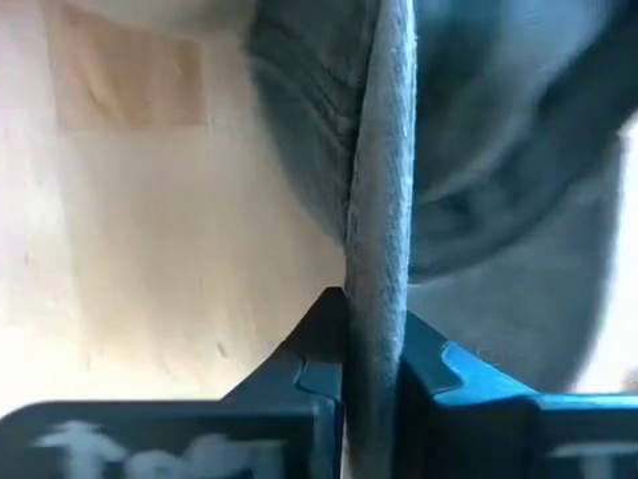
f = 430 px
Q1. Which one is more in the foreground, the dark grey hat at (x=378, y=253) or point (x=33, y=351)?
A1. The dark grey hat at (x=378, y=253), by the look of it.

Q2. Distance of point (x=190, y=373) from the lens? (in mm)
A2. The camera is 153 mm from point (x=190, y=373).

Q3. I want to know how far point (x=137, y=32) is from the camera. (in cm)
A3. Somewhere near 14.1 cm.

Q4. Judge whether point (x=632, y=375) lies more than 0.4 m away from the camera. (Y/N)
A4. N

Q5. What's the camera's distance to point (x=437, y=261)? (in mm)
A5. 176 mm from the camera.

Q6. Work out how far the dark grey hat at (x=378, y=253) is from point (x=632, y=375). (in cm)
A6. Straight line: 19.6 cm.

